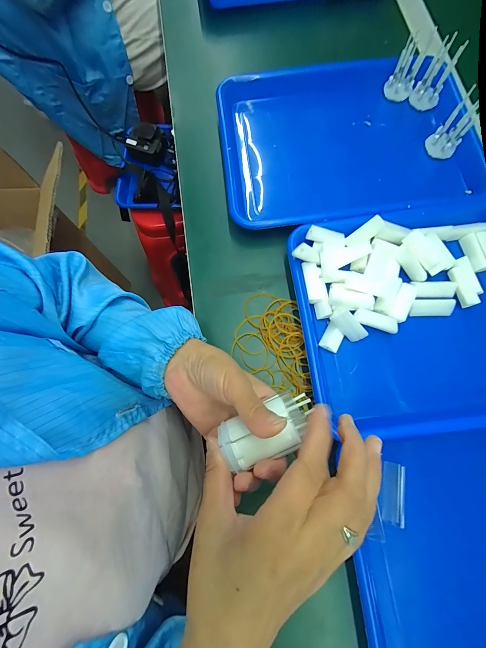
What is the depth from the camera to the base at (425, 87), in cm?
39.1
